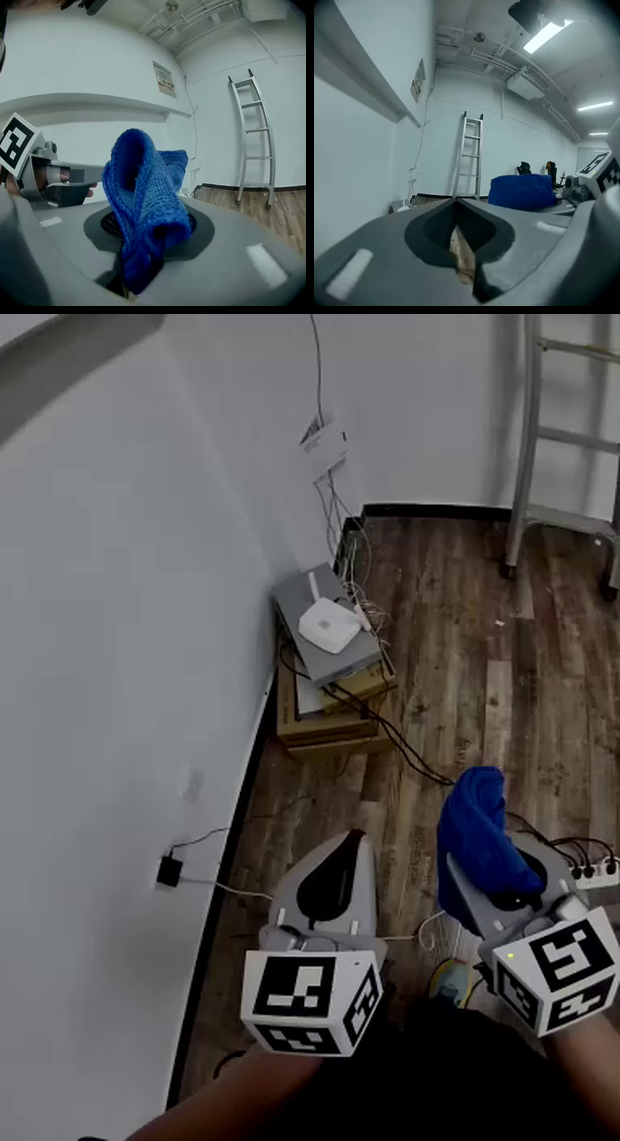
Input: For this image, is pixel (428, 171) less than 130 centimeters away from the camera? Return a boolean.
Output: false
Input: For this image, is pixel (442, 182) less than 100 centimeters away from the camera? Return a boolean.
Output: false
Input: For this image, is pixel (525, 95) less than 500 centimeters away from the camera? Return a boolean.
Output: true
Input: For this image, is pixel (438, 197) less than 100 centimeters away from the camera? Return a boolean.
Output: false
